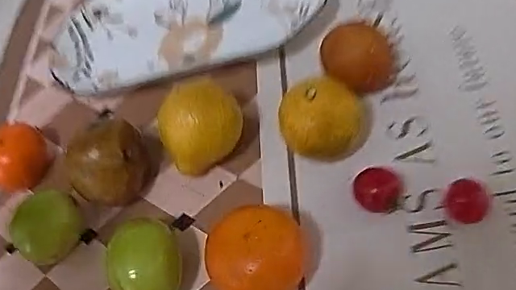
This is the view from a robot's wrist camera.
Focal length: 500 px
Along the image's vertical axis, the green apple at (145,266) is displaced from the floral plate at (230,4) in this direction: down.
Looking at the image, the floral plate at (230,4) is positioned relative to the orange at (257,254) in this vertical direction: up.
The vertical direction in the picture that takes the brown fruit at (109,163) to the floral plate at (230,4) is up.
To be in the horizontal centre of the wrist-camera image, the green apple would need to be nudged to the right.
To reach the floral plate at (230,4), the green apple would have to move horizontally in the image, toward the right.
Compared with the orange at (257,254), the green apple sits to the left in the photo.
The horizontal direction the orange at (257,254) must move in the image to reach the brown fruit at (109,163) is left.
Pushing the orange at (257,254) to the floral plate at (230,4) moves it, in depth from the camera, farther
